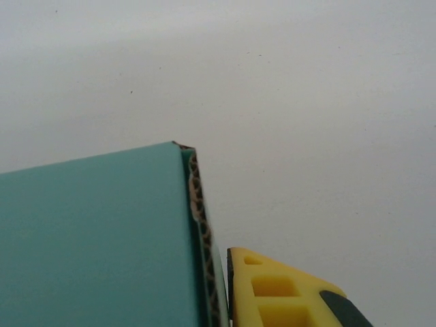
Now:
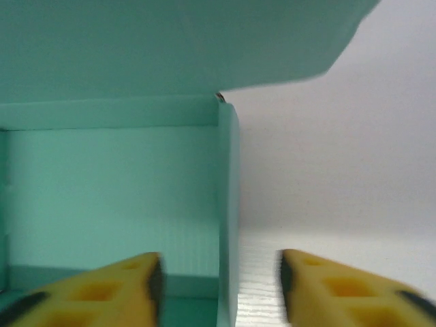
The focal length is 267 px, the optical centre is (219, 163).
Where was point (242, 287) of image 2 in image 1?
out of view
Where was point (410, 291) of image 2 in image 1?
on the gripper
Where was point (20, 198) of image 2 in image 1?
out of view
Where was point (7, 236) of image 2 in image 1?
out of view
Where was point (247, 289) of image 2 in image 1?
out of view
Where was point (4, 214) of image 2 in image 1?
out of view
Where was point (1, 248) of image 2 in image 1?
out of view
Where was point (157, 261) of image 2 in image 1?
on the gripper
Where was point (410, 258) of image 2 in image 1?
out of view
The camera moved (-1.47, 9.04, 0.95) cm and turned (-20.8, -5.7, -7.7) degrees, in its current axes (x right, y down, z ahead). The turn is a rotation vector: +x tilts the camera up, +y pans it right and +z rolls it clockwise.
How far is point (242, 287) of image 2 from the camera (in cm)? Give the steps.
Same point in image 1: out of view, so can't triangulate
Depth ≈ 14.6 cm
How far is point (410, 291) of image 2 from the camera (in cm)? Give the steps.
Same point in image 1: it moves with the camera, so can't triangulate
Depth ≈ 6.3 cm
